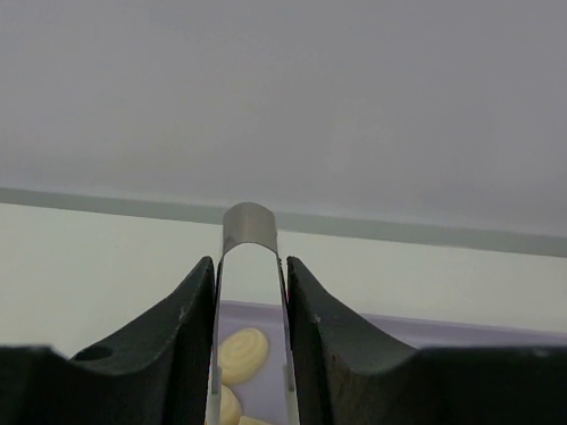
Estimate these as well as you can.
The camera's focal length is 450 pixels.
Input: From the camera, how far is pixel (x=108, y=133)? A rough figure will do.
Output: 0.37 m
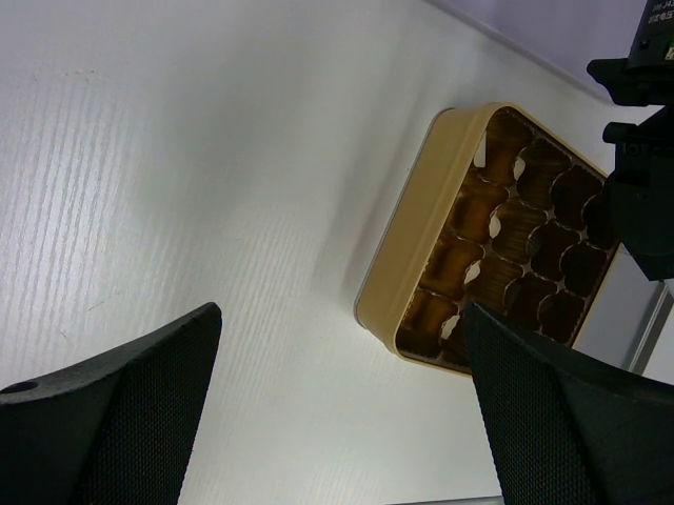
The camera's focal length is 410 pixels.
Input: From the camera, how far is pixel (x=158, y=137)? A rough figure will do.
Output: 0.24 m
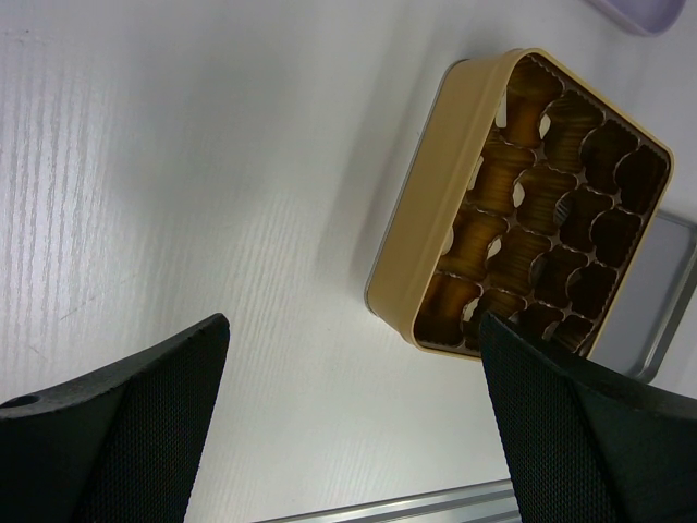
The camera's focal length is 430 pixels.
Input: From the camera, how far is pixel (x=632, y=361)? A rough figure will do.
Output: 0.48 m
